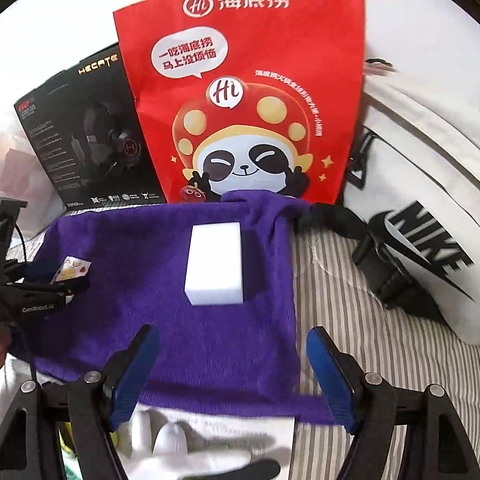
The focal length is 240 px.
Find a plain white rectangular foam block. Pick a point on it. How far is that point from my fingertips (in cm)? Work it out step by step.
Where the fingertips would meet: pixel (234, 331), depth ≈ 12.9 cm
Plain white rectangular foam block: pixel (213, 281), depth ≈ 20.8 cm
Ahead = object depth - fingertip depth = 20.8 - 12.9 = 7.9 cm
Right of the fingertips ≈ -1.8 cm
Down from the fingertips ≈ -2.3 cm
Straight-line distance = sqrt(ahead^2 + right^2 + down^2) = sqrt(7.9^2 + (-1.8)^2 + (-2.3)^2) = 8.4 cm
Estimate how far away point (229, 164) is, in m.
0.247
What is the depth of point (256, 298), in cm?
22.7
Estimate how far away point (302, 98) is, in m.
0.177
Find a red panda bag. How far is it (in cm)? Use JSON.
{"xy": [246, 92], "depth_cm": 18.3}
